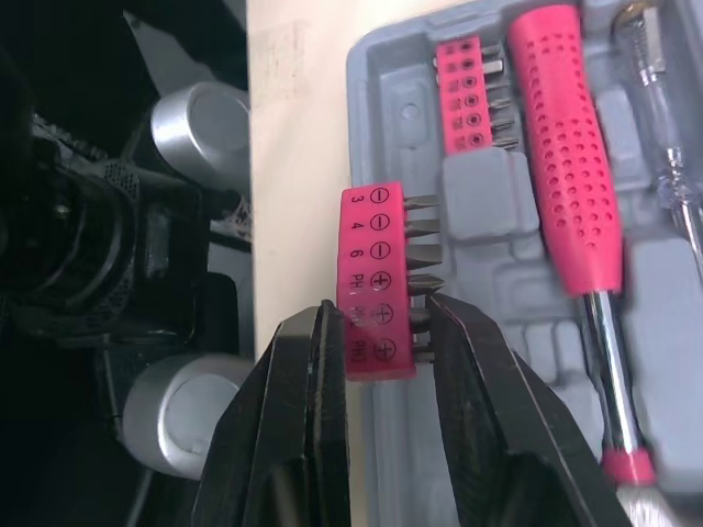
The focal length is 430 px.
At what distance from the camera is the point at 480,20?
0.152 m

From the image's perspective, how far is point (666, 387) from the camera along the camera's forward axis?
0.114 meters

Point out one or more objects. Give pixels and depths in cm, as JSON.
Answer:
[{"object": "vacant grey moulding", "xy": [483, 203], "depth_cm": 13.7}]

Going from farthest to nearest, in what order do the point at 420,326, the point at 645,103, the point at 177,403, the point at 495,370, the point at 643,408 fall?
the point at 177,403 > the point at 645,103 > the point at 643,408 > the point at 420,326 > the point at 495,370

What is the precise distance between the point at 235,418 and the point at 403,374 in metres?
0.041

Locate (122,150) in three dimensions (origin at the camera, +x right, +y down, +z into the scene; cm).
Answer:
(-19.0, -9.4, 35.1)

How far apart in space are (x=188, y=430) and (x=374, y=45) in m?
0.258

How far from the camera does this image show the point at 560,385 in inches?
4.85

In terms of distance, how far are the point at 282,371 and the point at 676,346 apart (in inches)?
4.33

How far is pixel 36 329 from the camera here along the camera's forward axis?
0.276m

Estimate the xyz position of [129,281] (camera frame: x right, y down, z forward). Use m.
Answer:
(-0.141, 0.011, 0.270)

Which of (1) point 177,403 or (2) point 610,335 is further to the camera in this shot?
(1) point 177,403

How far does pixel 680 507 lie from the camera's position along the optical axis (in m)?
0.109

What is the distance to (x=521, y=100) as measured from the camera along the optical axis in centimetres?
14.9

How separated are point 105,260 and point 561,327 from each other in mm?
249

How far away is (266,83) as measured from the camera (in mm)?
205

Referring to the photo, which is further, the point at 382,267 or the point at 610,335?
the point at 610,335

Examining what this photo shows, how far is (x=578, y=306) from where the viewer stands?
0.130 metres
